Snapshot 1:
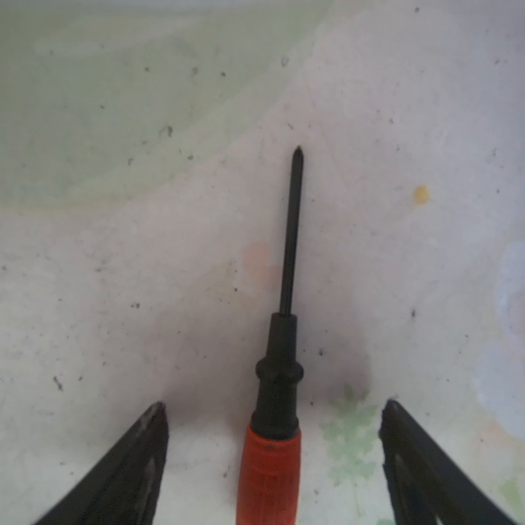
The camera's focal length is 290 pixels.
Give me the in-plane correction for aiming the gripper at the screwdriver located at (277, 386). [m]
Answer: Right 0.000 m / up 0.014 m
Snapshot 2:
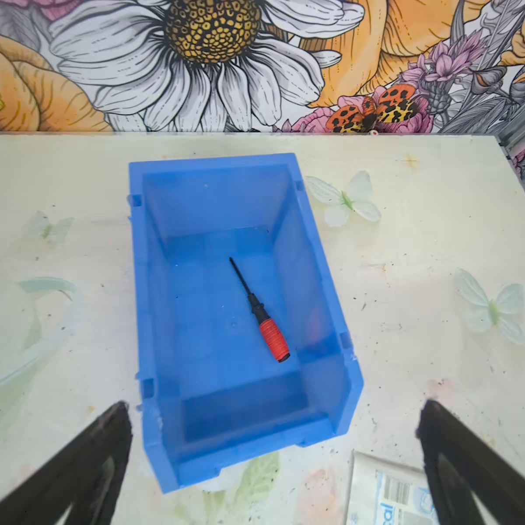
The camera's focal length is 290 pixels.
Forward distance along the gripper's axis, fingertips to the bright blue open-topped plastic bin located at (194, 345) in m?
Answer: 0.179 m
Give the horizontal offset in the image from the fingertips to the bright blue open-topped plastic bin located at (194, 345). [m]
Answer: Left 0.087 m
